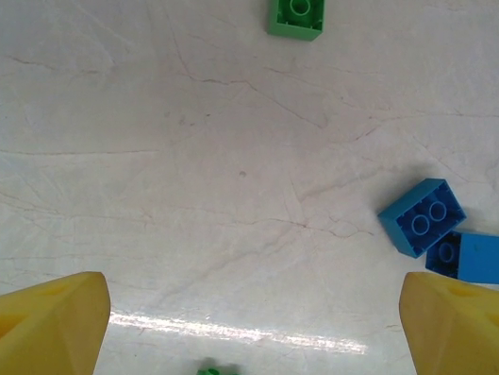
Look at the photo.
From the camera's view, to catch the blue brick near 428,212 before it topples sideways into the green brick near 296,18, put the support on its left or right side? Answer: Left.
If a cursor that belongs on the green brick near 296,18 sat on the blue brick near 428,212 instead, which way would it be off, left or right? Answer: Right.
